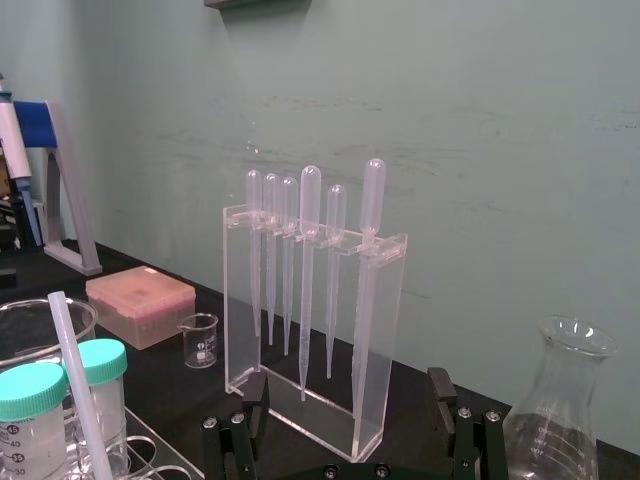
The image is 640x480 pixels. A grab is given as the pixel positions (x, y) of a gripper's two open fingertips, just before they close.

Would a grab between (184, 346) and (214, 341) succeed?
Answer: No

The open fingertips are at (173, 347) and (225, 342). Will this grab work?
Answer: Yes

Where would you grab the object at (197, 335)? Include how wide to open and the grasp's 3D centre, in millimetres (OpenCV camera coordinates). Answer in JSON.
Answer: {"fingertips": [[171, 349], [226, 338]], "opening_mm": 60, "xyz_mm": [-139, 109, 440]}

